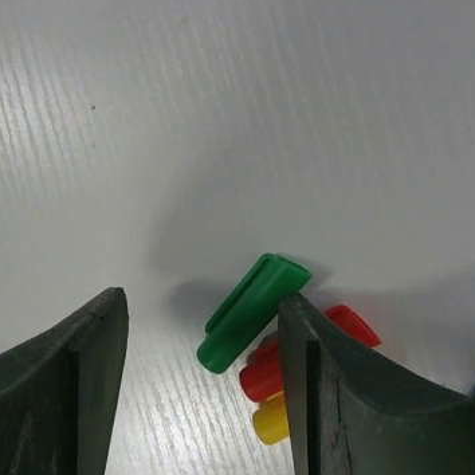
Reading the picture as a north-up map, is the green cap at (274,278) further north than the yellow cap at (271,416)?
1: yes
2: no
1
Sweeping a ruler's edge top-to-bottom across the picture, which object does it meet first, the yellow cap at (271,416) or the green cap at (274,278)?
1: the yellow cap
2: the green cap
2
